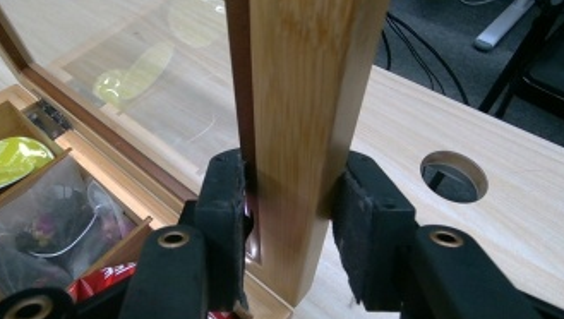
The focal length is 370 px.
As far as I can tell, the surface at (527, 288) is 9.7 in from the camera.
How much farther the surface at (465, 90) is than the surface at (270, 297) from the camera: 45.6 in.
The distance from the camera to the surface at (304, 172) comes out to 3.2 in.
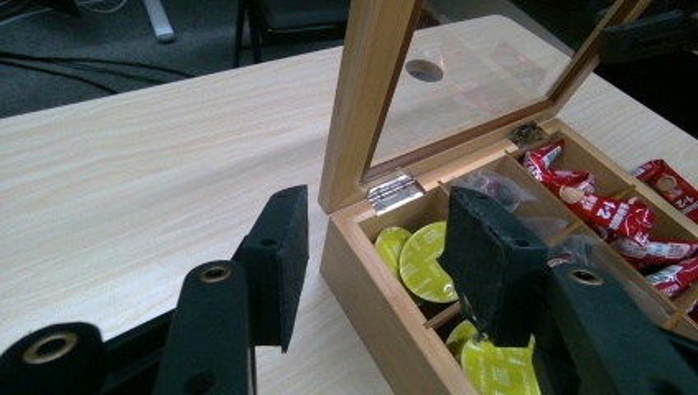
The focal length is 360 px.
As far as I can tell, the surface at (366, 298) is 8.2 in from the camera.
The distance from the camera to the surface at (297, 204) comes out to 3.7 in.
